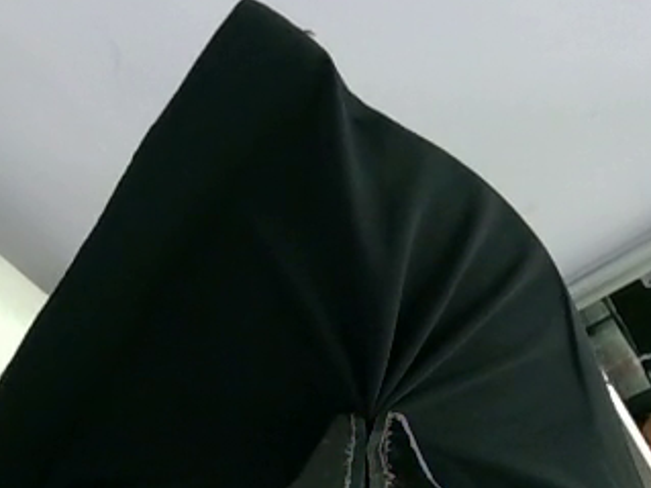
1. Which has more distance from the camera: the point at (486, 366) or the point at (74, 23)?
the point at (74, 23)
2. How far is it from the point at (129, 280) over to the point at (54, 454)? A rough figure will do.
4 cm
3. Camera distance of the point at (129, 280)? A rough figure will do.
16 cm
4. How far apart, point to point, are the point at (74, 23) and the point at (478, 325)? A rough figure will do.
67 cm
